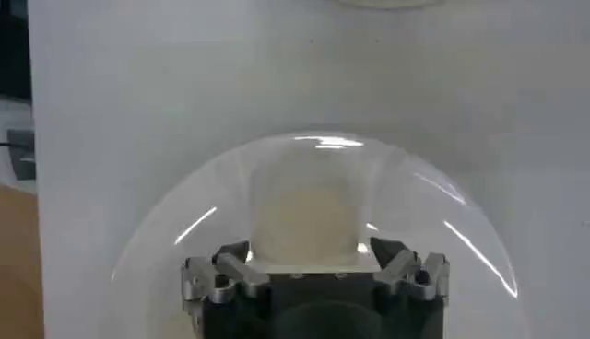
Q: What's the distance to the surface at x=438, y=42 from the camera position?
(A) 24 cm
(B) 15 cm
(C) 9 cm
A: A
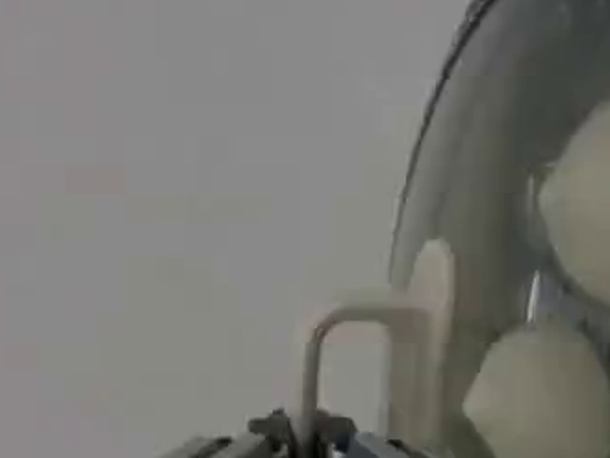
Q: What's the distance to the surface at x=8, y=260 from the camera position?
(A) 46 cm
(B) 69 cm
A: A
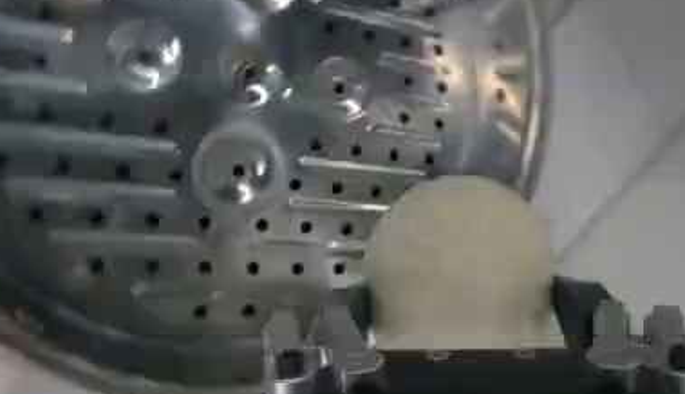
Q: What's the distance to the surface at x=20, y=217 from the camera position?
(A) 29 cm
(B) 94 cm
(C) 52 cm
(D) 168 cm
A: A
